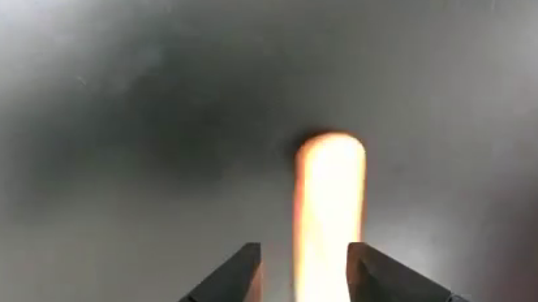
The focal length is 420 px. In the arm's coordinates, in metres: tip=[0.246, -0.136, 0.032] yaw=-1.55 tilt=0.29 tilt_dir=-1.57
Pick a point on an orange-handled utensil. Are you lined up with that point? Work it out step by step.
Orange-handled utensil: at (328, 198)
Spot straight below the gripper: (263, 206)
Offset right in the picture ≈ 0.019 m
Offset up in the picture ≈ 0.005 m
Picture right, in the arm's axes = (cos(yaw), sin(yaw)) = (cos(-1.55), sin(-1.55)) = (0.021, -1.000)
Picture up, in the arm's axes = (-sin(yaw), cos(yaw)) = (1.000, 0.021)
Move = offset right · picture right + offset up · picture up = 0.019 · (0.021, -1.000) + 0.005 · (1.000, 0.021) = (0.005, -0.019) m
Target = tip + move = (0.246, -0.136) + (0.005, -0.019) = (0.251, -0.155) m
Distance to move = √(0.005² + (-0.019)²) = 0.01965 m
Lined up (within 0.02 m)? 0.01965 < 0.02, so yes
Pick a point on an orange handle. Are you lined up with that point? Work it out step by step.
Orange handle: at (327, 263)
Spot straight below the gripper: (263, 206)
Offset right in the picture ≈ 0.021 m
Offset up in the picture ≈ -0.020 m
Picture right, in the arm's axes = (cos(yaw), sin(yaw)) = (cos(-1.55), sin(-1.55)) = (0.021, -1.000)
Picture up, in the arm's axes = (-sin(yaw), cos(yaw)) = (1.000, 0.021)
Move = offset right · picture right + offset up · picture up = 0.021 · (0.021, -1.000) + (-0.020) · (1.000, 0.021) = (-0.020, -0.021) m
Target = tip + move = (0.246, -0.136) + (-0.020, -0.021) = (0.226, -0.157) m
Distance to move = √((-0.020)² + (-0.021)²) = 0.029 m
Lined up (within 0.02 m)? 0.029 ≥ 0.02, so no
